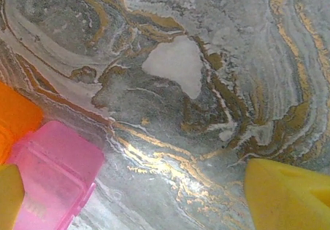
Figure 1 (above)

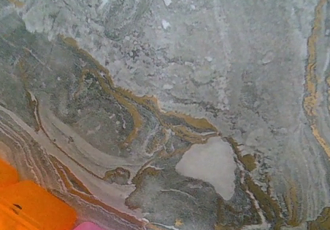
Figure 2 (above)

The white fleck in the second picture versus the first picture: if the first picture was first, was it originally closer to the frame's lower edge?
no
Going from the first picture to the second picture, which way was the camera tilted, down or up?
up
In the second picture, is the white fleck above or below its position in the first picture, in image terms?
below
